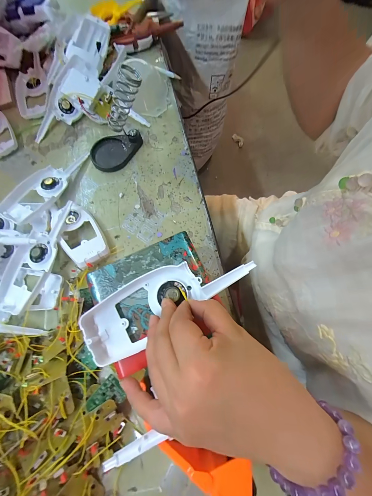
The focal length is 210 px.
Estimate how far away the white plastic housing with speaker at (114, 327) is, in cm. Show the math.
Opposite edges: (97, 366), (253, 261)
Physical size: about 18.1 cm
Size in pixels = sqrt((253 - 97)^2 + (366 - 261)^2) = 188 px
Distance = focal length * physical size / size in pixels = 210 * 18.1 / 188 = 20.2 cm
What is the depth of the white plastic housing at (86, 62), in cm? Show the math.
Opposite edges: (102, 21), (54, 117)
Physical size: about 20.3 cm
Size in pixels = sqrt((102 - 54)^2 + (117 - 21)^2) = 107 px
Distance = focal length * physical size / size in pixels = 210 * 20.3 / 107 = 39.8 cm
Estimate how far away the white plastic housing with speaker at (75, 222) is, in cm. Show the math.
Opposite edges: (57, 210), (100, 260)
Physical size: about 10.1 cm
Size in pixels = sqrt((100 - 57)^2 + (260 - 210)^2) = 66 px
Distance = focal length * physical size / size in pixels = 210 * 10.1 / 66 = 32.1 cm
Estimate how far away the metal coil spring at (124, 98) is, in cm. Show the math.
Opposite edges: (132, 67), (112, 129)
Physical size: about 11.9 cm
Size in pixels = sqrt((132 - 112)^2 + (129 - 67)^2) = 65 px
Distance = focal length * physical size / size in pixels = 210 * 11.9 / 65 = 38.4 cm
